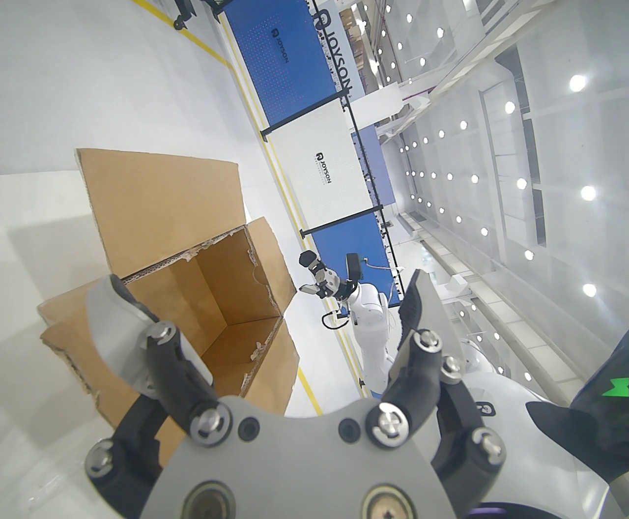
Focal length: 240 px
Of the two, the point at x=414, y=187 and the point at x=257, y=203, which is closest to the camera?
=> point at x=257, y=203
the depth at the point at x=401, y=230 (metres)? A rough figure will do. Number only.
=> 7.2
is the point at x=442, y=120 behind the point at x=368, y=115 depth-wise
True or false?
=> True
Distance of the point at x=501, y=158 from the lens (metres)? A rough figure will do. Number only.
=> 5.0
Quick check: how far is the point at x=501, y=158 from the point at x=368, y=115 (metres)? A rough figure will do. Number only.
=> 3.1
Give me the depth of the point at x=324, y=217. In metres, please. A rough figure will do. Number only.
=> 3.2
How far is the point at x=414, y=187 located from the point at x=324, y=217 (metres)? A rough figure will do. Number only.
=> 5.8
